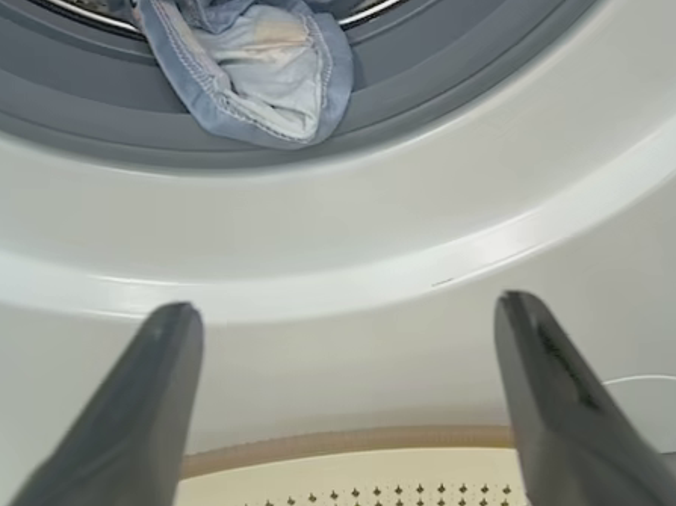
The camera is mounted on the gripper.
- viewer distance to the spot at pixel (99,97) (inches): 10.4
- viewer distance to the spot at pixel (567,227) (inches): 11.9
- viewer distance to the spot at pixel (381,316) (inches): 13.3
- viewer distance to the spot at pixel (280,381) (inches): 14.8
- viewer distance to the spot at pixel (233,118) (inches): 10.4
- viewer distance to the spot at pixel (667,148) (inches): 10.9
